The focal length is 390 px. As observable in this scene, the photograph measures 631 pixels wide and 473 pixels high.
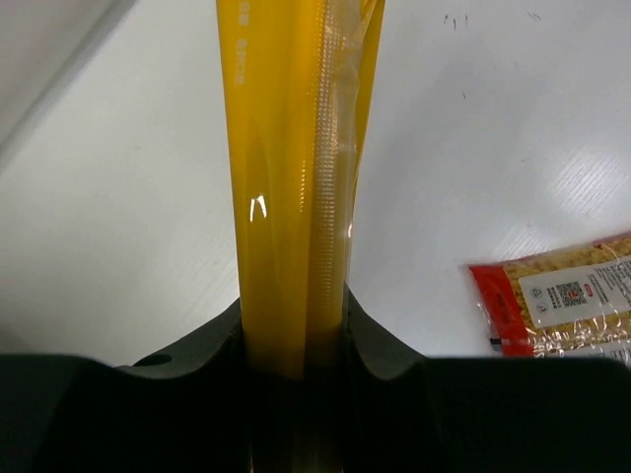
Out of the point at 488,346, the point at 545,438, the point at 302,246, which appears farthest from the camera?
the point at 488,346

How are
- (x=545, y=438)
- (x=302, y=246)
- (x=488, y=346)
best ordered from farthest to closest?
(x=488, y=346)
(x=302, y=246)
(x=545, y=438)

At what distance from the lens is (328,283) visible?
0.097 metres

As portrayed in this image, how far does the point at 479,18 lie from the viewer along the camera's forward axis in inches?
16.75

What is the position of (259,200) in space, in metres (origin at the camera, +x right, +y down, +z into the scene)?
(-0.013, -0.009, 0.092)

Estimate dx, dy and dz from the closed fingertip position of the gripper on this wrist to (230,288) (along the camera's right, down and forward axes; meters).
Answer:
(-0.088, 0.036, 0.278)

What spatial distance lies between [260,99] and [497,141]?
40.5 cm

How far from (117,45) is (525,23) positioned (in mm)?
455

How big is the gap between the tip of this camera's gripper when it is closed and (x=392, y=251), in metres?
0.289

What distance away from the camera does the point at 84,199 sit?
0.430m

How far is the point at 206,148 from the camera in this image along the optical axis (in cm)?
42.7

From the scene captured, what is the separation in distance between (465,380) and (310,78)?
0.074 m

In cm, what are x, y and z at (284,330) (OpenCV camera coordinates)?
(-0.8, 2.2, 9.6)

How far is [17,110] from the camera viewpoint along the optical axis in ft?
1.400

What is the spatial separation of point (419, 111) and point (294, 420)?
0.394 metres

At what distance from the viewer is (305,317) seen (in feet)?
0.316

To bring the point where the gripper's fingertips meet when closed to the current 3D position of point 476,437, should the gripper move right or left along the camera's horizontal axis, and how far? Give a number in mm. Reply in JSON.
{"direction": "right", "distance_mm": 19}

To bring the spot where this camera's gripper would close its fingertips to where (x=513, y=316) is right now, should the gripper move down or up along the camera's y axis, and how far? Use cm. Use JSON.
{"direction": "down", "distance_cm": 6.1}

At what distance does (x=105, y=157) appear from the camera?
1.409ft

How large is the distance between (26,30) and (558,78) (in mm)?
557

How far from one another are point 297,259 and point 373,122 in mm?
365

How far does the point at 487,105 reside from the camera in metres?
0.425

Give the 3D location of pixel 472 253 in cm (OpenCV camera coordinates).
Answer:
(17.2, 1.5, 42.3)

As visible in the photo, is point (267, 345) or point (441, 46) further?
point (441, 46)

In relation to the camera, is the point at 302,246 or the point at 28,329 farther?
the point at 28,329

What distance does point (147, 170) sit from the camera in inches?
16.87
